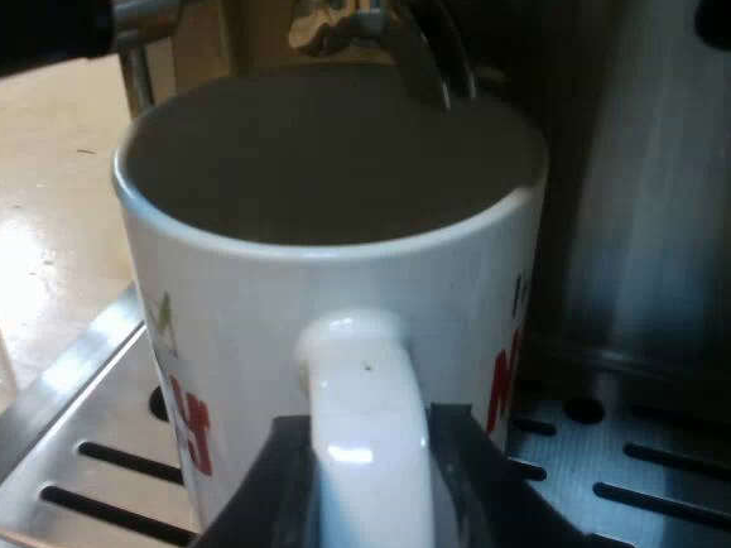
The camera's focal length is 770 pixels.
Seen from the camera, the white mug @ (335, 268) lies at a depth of 4.6 in.
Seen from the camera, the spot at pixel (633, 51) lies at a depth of 6.8 in.
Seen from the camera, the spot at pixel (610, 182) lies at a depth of 7.7 in.
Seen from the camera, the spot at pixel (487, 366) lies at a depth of 5.8 in.
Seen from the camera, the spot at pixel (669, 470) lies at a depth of 7.9 in.
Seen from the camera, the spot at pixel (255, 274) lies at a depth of 4.7 in.
